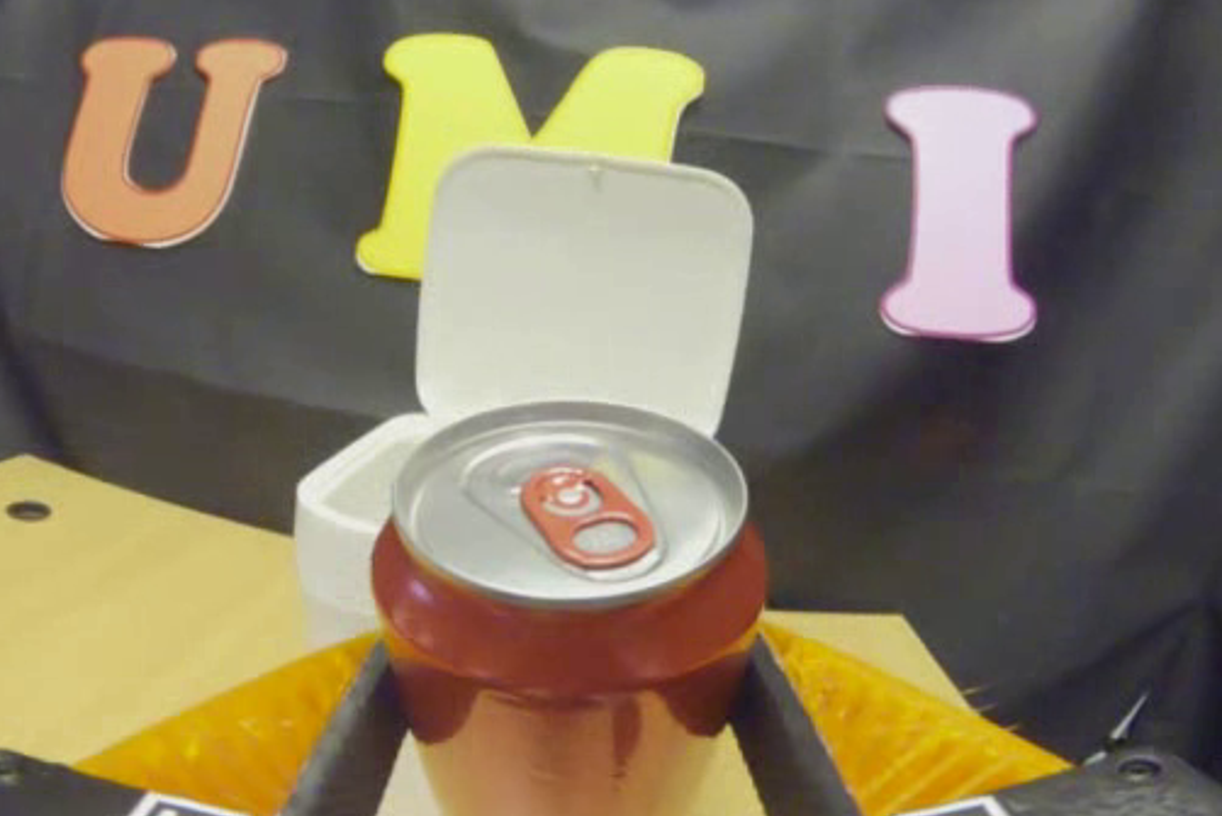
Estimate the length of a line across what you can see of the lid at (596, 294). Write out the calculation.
Physical span ≈ 18.9 cm
Endpoints: (421, 277), (741, 309)
Span in pixels = √((741 − 421)² + (309 − 277)²) = 322 px
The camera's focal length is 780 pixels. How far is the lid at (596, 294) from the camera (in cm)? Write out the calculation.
Depth = focal length × physical span ÷ span in pixels = 780 × 18.9 ÷ 322 = 45.8 cm
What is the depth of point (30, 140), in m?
0.825
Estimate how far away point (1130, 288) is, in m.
0.679
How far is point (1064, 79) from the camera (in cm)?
68.4
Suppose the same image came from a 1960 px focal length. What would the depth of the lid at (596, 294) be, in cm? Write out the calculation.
Depth = focal length × physical span ÷ span in pixels = 1960 × 18.9 ÷ 322 = 115.0 cm
